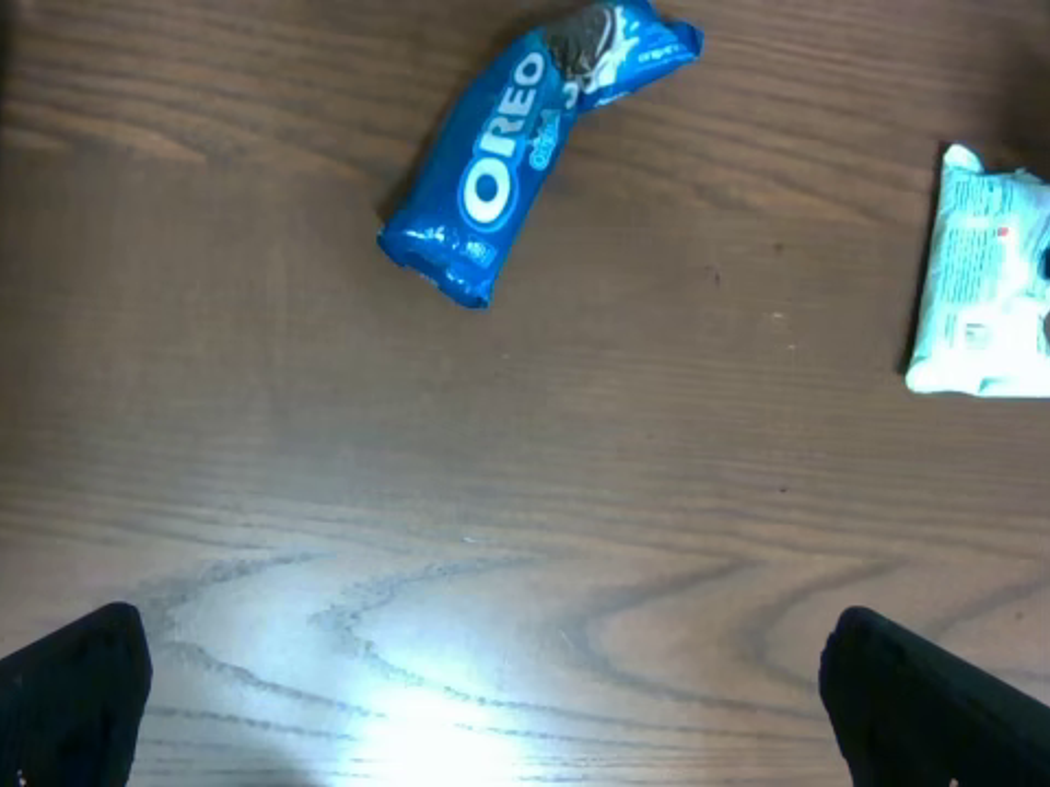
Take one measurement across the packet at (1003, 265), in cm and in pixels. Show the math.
Real span: about 12.7 cm
Opposite edges: (982, 397), (1020, 170)
Span in the image = sqrt((1020 - 982)^2 + (397 - 170)^2) = 230 px
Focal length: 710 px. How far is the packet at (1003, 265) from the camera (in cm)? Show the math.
Depth = focal length * real span / span in the image = 710 * 12.7 / 230 = 39.2 cm
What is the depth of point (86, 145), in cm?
32.7
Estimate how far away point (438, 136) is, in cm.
35.1
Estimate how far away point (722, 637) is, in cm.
36.9
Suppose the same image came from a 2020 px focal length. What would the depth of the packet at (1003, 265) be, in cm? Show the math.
Depth = focal length * real span / span in the image = 2020 * 12.7 / 230 = 111.5 cm
